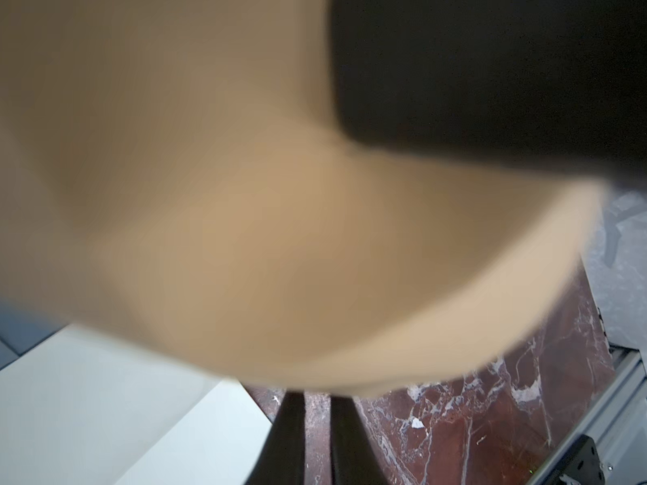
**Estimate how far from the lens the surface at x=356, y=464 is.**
62 mm

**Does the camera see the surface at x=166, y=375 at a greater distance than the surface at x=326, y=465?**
no

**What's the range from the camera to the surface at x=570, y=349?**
417 mm

